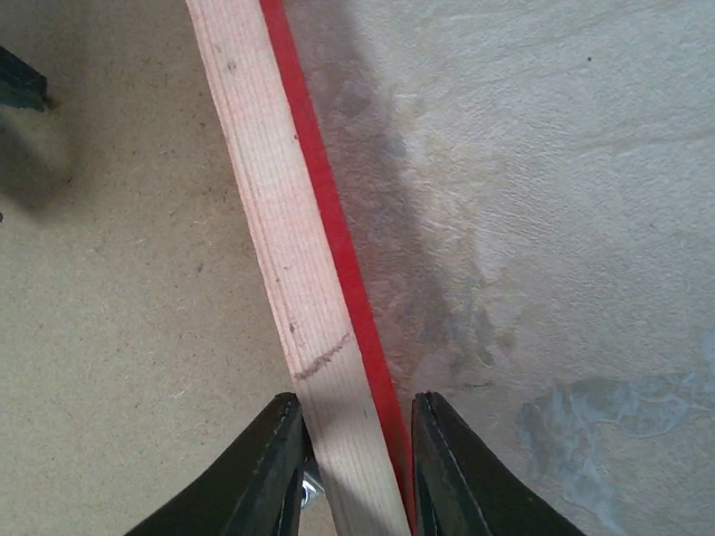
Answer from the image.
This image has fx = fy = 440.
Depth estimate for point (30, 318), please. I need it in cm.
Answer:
11.4 cm
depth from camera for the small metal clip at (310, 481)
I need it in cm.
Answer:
9.3 cm
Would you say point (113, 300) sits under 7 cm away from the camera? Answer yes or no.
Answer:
No
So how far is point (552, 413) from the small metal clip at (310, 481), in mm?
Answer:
55 mm
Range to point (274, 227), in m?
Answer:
0.088 m
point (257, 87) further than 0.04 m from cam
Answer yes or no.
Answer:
Yes
